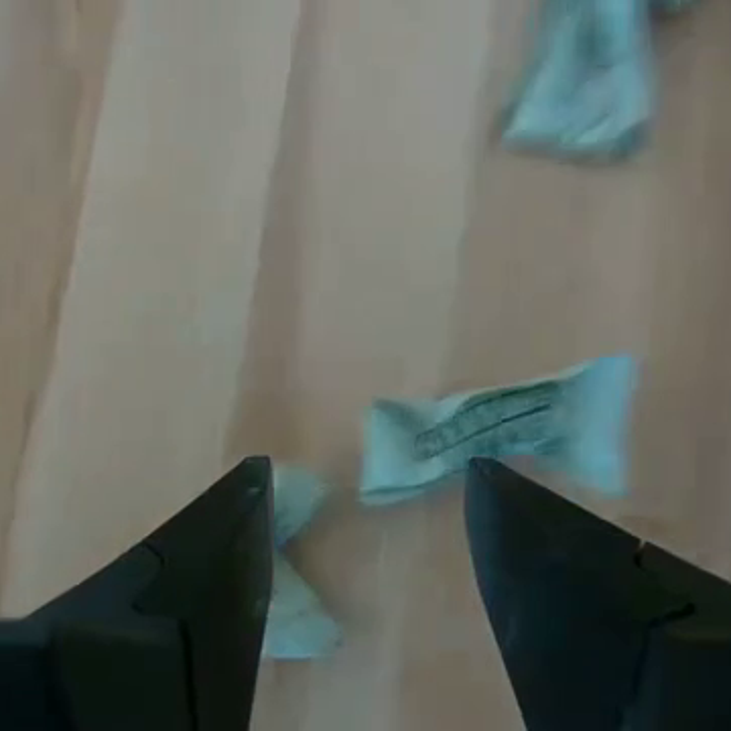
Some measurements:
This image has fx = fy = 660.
Which direction, left or right, aligns the end effector with the printed wrapper located at x=500, y=423? -> I'd say right.
What's the approach-axis offset to the printed wrapper located at x=500, y=423 from the fingertips? No need to be exact. -> Around 31 mm to go.
